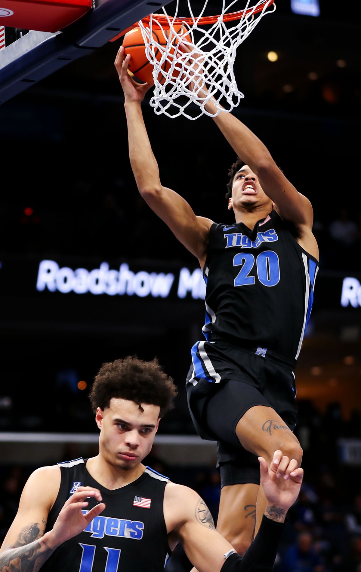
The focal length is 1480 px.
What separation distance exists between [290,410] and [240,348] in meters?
0.39

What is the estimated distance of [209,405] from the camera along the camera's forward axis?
7.28 meters

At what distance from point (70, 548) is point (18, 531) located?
0.25 m

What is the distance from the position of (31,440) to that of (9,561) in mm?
19878

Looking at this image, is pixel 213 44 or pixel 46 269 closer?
pixel 213 44

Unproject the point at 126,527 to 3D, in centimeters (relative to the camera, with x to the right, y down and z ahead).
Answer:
(-22, 99, 609)

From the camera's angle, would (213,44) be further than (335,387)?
No

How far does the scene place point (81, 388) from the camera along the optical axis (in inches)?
1220

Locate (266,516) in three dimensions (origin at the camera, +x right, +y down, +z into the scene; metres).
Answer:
(0.32, 0.87, 5.55)

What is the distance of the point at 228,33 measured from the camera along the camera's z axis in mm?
7918

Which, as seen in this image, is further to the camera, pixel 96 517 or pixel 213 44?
pixel 213 44

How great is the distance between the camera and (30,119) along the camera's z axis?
1241 inches

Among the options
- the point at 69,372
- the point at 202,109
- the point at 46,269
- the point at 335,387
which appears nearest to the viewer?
the point at 202,109

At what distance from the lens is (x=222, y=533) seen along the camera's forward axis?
7.37 metres

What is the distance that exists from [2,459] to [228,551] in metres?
20.2

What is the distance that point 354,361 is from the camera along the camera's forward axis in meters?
39.4

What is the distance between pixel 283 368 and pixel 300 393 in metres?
39.0

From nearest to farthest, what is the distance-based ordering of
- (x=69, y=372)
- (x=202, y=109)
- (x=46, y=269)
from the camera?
(x=202, y=109), (x=46, y=269), (x=69, y=372)

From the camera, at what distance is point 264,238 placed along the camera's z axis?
784cm

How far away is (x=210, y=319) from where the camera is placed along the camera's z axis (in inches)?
310

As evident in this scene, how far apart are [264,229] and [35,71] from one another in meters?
1.49

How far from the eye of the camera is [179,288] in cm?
2425

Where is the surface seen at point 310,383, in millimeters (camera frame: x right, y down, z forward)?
(3906, 2944, 44625)
